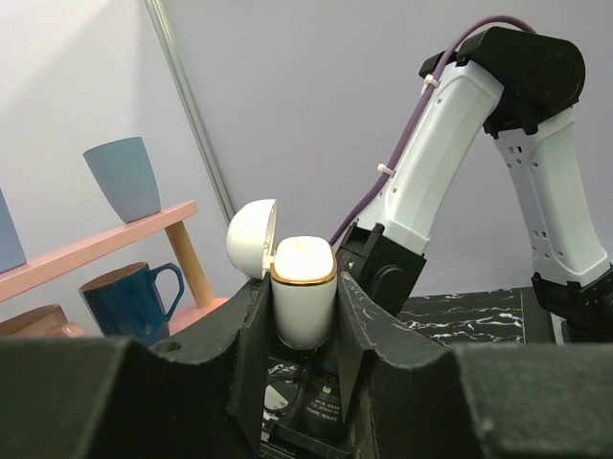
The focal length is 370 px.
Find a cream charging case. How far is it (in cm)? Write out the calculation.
Location: (301, 265)
Edges: (249, 204), (330, 331)
Size in pixels = √((330 − 249)² + (331 − 204)²) = 151 px
Physical size ≈ 5.6 cm
Distance from the camera = focal length × physical size / size in pixels = 370 × 5.6 / 151 = 13.7 cm
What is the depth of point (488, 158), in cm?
73.8
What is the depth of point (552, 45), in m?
0.334
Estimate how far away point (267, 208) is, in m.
0.141
